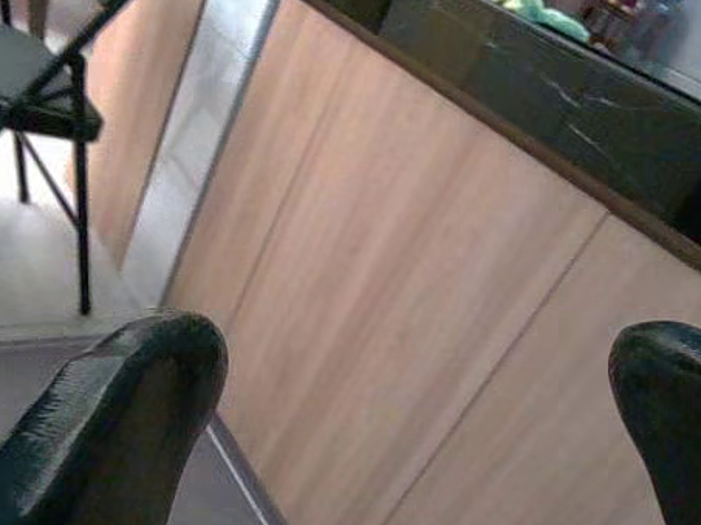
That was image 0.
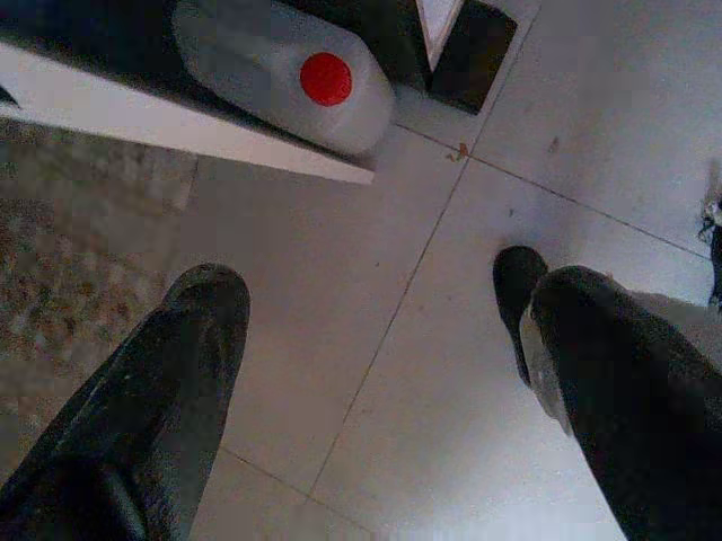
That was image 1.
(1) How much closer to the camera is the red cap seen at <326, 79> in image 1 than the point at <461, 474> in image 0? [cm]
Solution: 35 centimeters
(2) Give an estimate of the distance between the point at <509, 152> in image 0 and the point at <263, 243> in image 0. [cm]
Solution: approx. 46 centimeters
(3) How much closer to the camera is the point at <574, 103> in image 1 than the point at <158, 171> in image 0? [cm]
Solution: 67 centimeters
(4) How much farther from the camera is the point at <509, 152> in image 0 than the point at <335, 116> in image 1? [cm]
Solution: 28 centimeters
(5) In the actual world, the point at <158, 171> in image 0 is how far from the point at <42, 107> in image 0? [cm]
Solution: approx. 28 centimeters
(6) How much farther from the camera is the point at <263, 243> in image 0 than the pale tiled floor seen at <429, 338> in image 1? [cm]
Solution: 36 centimeters
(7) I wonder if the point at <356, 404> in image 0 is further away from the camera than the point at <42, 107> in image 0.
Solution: no
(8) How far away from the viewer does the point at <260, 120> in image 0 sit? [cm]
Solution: approx. 102 centimeters
